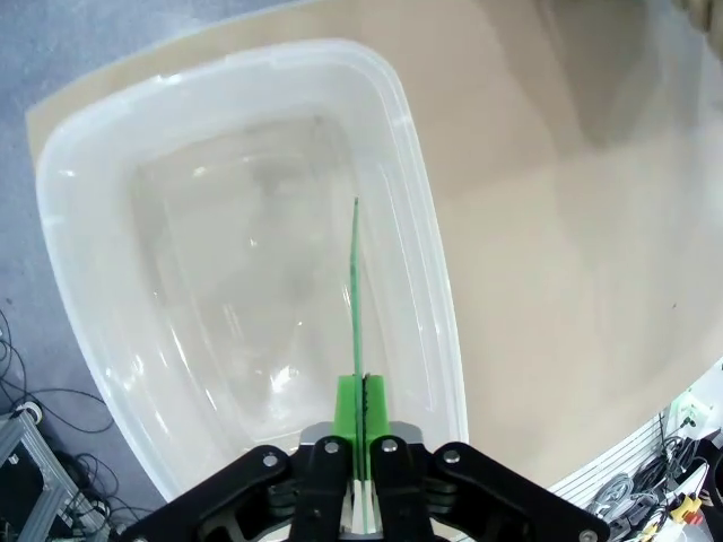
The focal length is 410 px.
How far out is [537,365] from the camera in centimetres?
39.0

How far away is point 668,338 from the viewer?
1.471 ft

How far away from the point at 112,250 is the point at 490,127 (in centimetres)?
31.1

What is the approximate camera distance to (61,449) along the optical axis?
1122 mm

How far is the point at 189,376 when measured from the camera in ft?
1.01

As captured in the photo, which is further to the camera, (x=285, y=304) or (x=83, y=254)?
(x=285, y=304)

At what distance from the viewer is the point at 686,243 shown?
1.359 feet

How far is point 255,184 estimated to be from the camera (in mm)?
287

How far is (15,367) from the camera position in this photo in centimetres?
102.0

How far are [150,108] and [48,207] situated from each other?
0.253 ft

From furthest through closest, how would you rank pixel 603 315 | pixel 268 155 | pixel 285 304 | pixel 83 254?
1. pixel 603 315
2. pixel 285 304
3. pixel 268 155
4. pixel 83 254

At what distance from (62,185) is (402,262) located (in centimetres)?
24.9

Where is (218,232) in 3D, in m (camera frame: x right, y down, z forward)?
(-0.106, -0.033, 0.289)

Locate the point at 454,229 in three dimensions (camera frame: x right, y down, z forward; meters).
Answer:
(0.077, -0.039, 0.331)

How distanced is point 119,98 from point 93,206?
0.271ft

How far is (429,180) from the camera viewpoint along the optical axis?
31.5 cm

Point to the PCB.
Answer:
(356, 294)

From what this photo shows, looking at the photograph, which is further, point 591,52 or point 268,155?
point 591,52
